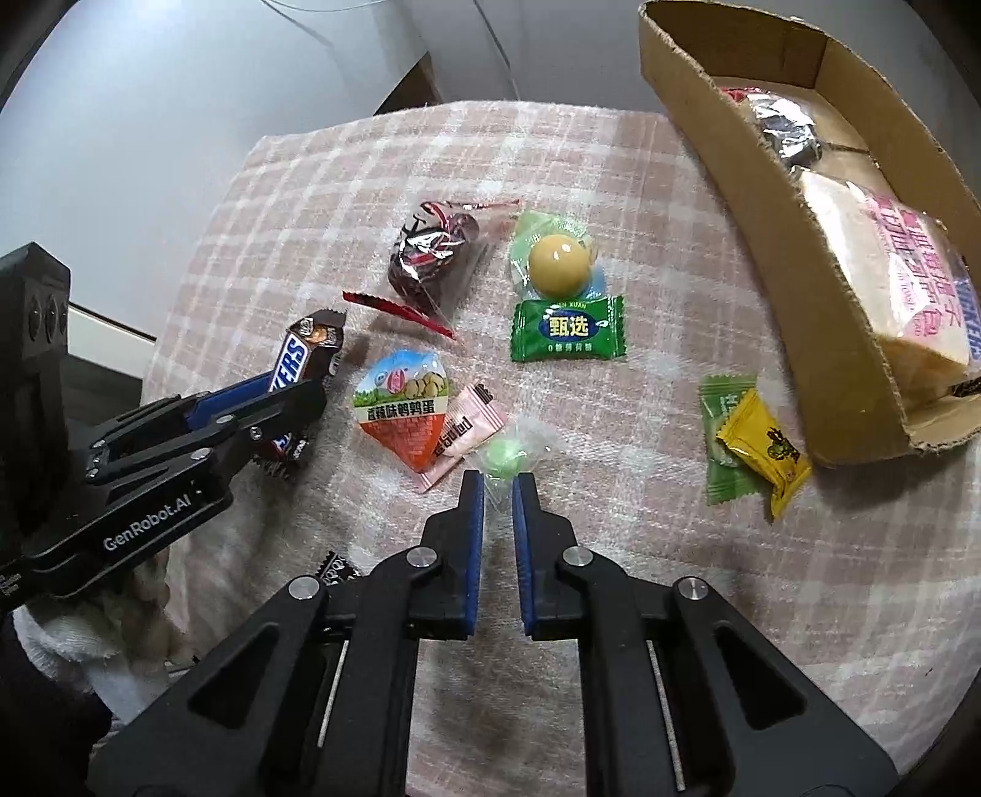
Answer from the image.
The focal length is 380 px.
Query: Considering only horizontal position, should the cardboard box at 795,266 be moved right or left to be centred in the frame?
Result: left
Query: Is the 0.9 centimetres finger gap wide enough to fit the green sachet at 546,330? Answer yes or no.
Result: no
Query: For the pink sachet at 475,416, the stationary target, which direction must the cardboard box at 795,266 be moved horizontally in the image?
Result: left
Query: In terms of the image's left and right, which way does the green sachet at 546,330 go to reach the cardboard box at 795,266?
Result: right
